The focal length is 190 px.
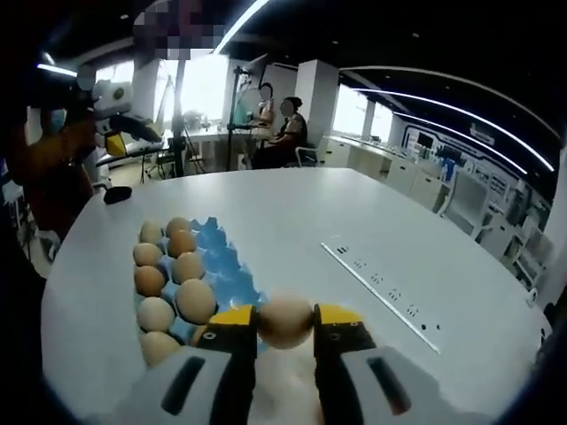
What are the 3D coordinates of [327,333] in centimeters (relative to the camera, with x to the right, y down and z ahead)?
(1.9, 5.3, 7.2)

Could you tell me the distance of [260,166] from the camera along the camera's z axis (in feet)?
7.018

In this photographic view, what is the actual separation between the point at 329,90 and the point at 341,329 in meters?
4.621

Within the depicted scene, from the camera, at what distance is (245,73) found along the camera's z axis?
4.454 ft

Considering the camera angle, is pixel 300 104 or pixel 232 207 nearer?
pixel 232 207

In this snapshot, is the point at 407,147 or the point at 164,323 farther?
the point at 407,147

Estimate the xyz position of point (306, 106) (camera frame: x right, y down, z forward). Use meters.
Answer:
(0.434, -2.445, 3.549)

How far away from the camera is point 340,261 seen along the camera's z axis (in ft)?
0.975

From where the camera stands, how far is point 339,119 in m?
4.748

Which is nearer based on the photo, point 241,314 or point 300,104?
point 241,314

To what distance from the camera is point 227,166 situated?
6.012ft

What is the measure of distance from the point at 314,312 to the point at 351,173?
0.859 meters

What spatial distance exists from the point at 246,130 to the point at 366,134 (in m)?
5.024

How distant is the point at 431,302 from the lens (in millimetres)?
218

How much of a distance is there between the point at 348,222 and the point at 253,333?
0.380m

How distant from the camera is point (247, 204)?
0.430m

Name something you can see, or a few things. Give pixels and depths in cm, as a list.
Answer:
- long flat power strip (383, 289): 24.7 cm
- blue egg tray (227, 266): 22.5 cm

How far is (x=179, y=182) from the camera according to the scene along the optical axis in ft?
1.649
